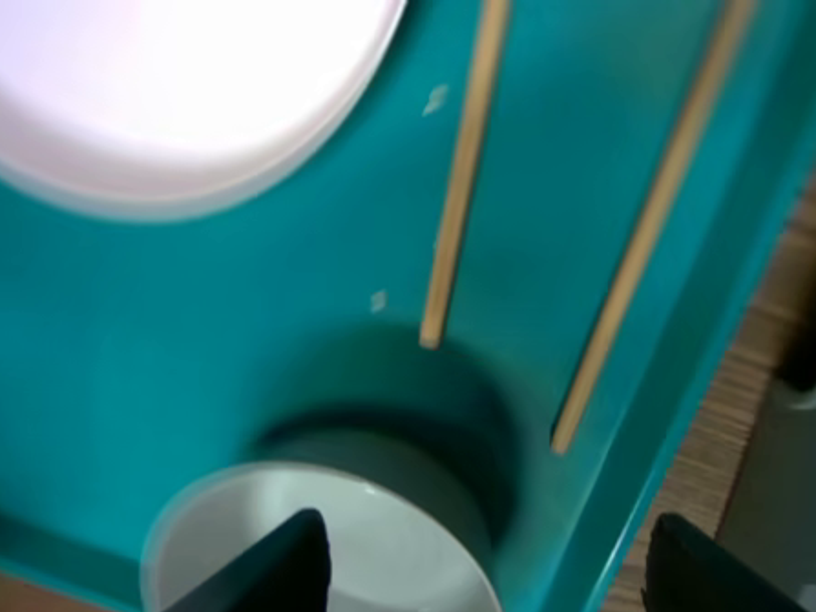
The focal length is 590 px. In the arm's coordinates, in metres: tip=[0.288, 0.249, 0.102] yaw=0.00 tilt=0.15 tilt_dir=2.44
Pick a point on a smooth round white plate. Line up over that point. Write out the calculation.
Smooth round white plate: at (145, 106)
Spot straight below the gripper: (524, 327)
Gap right in the image ≈ -0.123 m
Gap up in the image ≈ 0.069 m
Image right, in the arm's axes = (cos(yaw), sin(yaw)) = (cos(0.00), sin(0.00)) = (1.000, 0.000)
Image up, in the arm's axes = (-sin(yaw), cos(yaw)) = (0.000, 1.000)
Move = gap right × image right + gap up × image up = -0.123 × (1.000, 0.000) + 0.069 × (0.000, 1.000) = (-0.123, 0.069) m
Goal = tip + move = (0.288, 0.249) + (-0.123, 0.069) = (0.165, 0.318) m
Length of the move = √((-0.123)² + 0.069²) = 0.141 m
Lined up before the move (within 0.02 m)? 0.141 ≥ 0.02, so no
